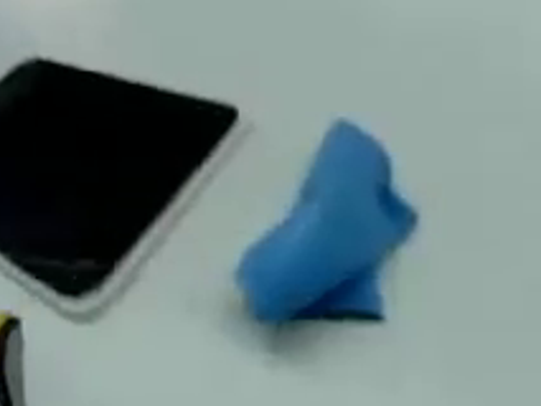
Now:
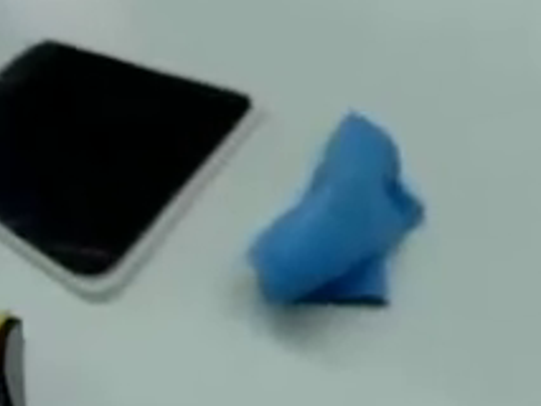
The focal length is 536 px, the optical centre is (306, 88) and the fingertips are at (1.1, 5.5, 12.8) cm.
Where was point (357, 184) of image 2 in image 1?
[348, 193]
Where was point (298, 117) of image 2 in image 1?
[287, 128]
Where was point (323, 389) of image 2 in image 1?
[317, 404]
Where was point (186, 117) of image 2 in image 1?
[173, 131]
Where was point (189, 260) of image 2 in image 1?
[178, 277]
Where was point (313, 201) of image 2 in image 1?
[303, 214]
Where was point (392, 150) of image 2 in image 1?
[384, 158]
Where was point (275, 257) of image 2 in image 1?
[265, 273]
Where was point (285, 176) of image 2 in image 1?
[274, 188]
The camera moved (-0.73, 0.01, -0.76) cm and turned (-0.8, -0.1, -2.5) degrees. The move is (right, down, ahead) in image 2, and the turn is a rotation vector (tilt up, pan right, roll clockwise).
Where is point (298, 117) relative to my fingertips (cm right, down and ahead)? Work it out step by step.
Same point in image 1: (287, 128)
Lens distortion: small
With the camera's turn undone = (287, 128) rotated by (0.8, 0.1, 2.5) degrees = (286, 120)
Shift in x = 286 - 298 = -12 px
Pixels from centre = 286 - 306 = -20 px
Depth = (focal length * move right - pixels from centre * move ahead) / shift = (536 * (-0.73) - (-20) * (-0.76)) / (-12) = (-391.28 - 15.2) / (-12) = -406.48 / (-12) = 33.9 cm
Right of the camera = (x - centre x) * depth / focal length = (298 - 306) * 33.9 / 536 = -0.5 cm
Down from the camera = (y - centre y) * depth / focal length = (117 - 88) * 33.9 / 536 = 1.8 cm
Offset = (right, down, depth) - fingertips = (-0.5, 1.8, 33.9) - (1.1, 5.5, 12.8) = (-1.6, -3.7, 21.1) cm
Would closing now pinch that exact spot? no
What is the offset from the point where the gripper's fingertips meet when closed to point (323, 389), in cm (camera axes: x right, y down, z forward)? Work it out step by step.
Same point in image 1: (317, 404)
Lens distortion: too large to triangulate
Depth ~ 19.3 cm
Right of the camera ~ 0.7 cm
Down from the camera ~ 12.3 cm
Offset = (right, down, depth) - fingertips = (0.7, 12.3, 19.3) - (1.1, 5.5, 12.8) = (-0.4, 6.8, 6.5) cm
Would closing now pinch that exact spot? no
